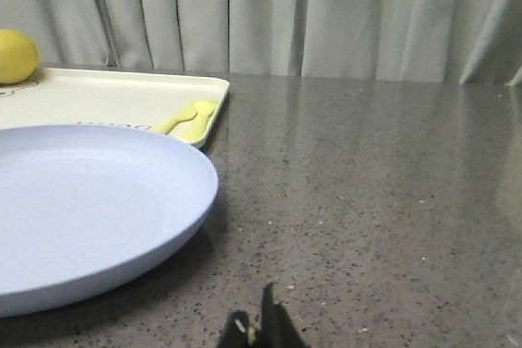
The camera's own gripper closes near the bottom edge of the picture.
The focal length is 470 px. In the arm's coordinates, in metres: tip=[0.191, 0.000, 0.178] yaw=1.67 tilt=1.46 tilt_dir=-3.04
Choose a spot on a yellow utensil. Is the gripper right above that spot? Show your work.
Yellow utensil: pixel (184, 116)
Where the gripper would land: below the image
Gap right in the image ≈ -0.076 m
Gap up in the image ≈ 0.401 m
Image right, in the arm's axes = (cos(yaw), sin(yaw)) = (cos(1.67), sin(1.67)) = (-0.099, 0.995)
Image up, in the arm's axes = (-sin(yaw), cos(yaw)) = (-0.995, -0.099)
Move = gap right × image right + gap up × image up = -0.076 × (-0.099, 0.995) + 0.401 × (-0.995, -0.099) = (-0.391, -0.115) m
Target = tip + move = (0.191, 0.000) + (-0.391, -0.115) = (-0.200, -0.115) m
Distance to move = √((-0.391)² + (-0.115)²) = 0.408 m
Lined up (within 0.02 m)? 0.408 ≥ 0.02, so no
